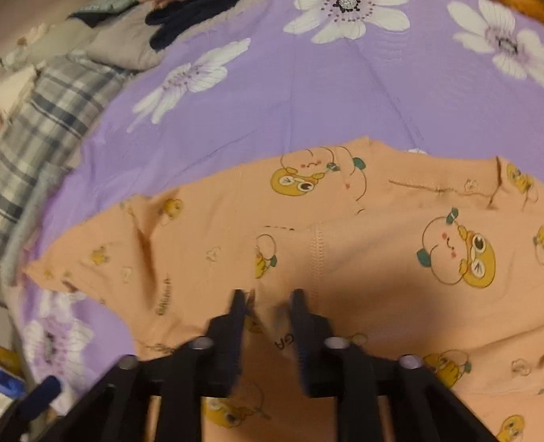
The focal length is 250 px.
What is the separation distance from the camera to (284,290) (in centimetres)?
12.4

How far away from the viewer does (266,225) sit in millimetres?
158

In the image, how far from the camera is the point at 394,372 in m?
0.062

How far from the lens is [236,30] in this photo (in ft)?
1.337

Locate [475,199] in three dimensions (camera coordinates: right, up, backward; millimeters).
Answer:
(126, 15, -114)

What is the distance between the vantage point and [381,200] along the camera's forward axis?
13.8 cm

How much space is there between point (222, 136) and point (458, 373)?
0.857 ft

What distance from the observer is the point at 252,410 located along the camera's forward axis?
3.94 inches

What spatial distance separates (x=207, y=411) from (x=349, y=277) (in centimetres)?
11.1

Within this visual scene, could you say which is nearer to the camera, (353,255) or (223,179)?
(353,255)

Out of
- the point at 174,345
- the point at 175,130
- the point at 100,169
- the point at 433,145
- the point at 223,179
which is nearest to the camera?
the point at 174,345

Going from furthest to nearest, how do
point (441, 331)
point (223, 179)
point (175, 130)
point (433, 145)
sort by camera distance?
point (175, 130)
point (223, 179)
point (433, 145)
point (441, 331)

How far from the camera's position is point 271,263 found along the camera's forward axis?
132mm

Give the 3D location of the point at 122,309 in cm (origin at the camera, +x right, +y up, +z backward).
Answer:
(-10.5, -6.1, -14.3)

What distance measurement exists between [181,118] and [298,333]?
298 millimetres

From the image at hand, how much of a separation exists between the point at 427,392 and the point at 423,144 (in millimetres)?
163

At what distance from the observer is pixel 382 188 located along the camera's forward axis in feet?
0.462

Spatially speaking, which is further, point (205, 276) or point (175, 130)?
point (175, 130)

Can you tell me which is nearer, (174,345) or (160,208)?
(174,345)

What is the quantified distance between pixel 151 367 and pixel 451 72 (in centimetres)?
34.5

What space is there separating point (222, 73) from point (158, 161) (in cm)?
18.6

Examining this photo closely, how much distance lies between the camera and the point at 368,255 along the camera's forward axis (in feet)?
0.386

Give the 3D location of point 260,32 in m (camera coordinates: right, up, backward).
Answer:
(-0.022, 0.349, -0.360)
